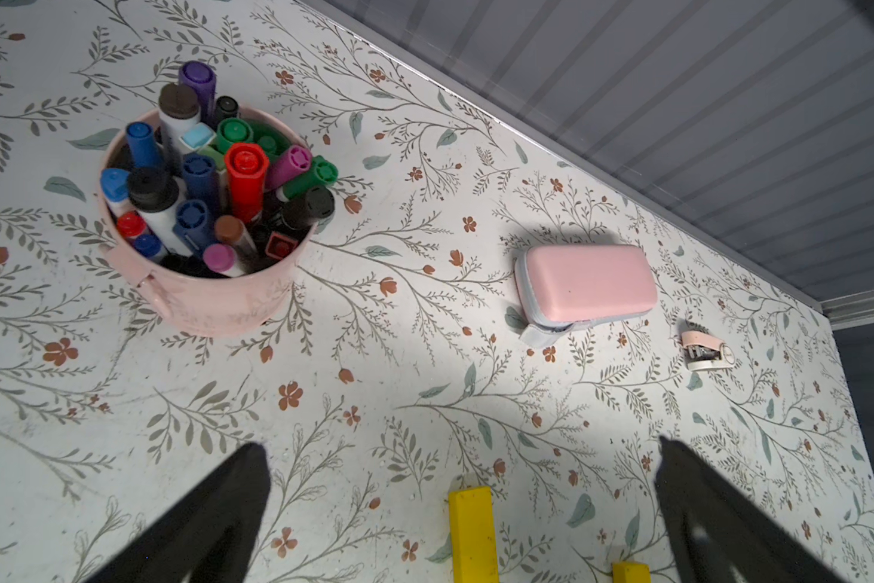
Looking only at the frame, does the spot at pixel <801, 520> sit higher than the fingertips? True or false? false
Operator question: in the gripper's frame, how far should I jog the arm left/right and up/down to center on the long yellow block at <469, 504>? 7 mm right / 201 mm down
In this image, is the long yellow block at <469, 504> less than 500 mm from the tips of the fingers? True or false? true
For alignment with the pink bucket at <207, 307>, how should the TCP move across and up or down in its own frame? 128 mm left / 35 mm down
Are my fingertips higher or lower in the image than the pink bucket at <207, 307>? lower
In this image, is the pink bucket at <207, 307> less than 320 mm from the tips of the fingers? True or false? true
